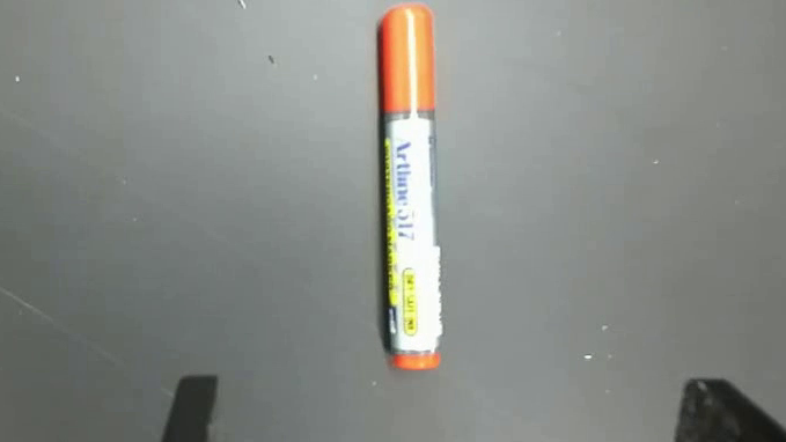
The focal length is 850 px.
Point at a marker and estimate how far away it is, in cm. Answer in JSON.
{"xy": [406, 31], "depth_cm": 29.9}
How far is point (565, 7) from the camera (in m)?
0.31
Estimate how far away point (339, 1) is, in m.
0.31
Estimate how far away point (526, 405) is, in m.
0.34
